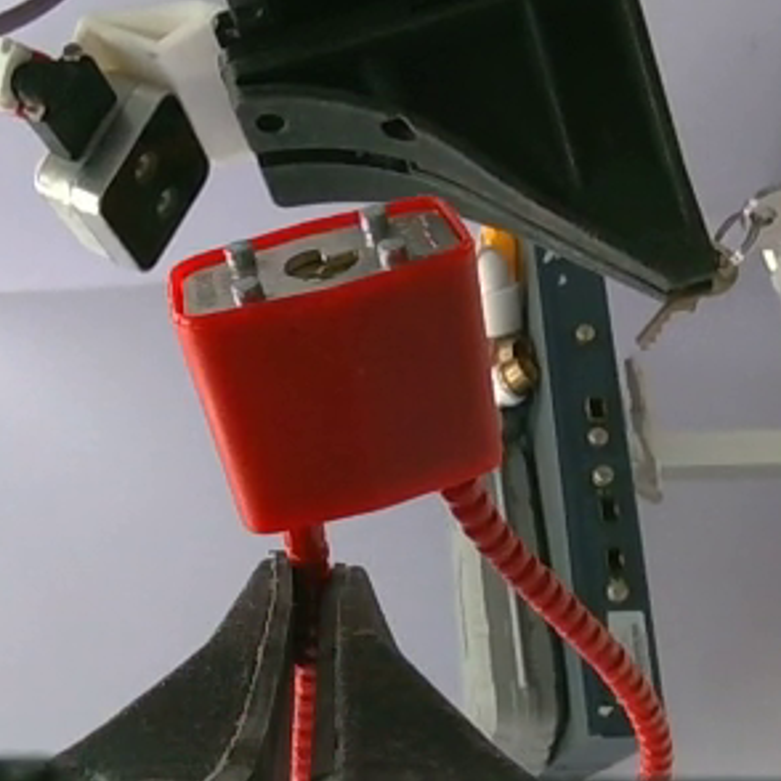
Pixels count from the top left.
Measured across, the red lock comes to 0.032 metres.
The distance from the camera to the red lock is 0.112 metres.
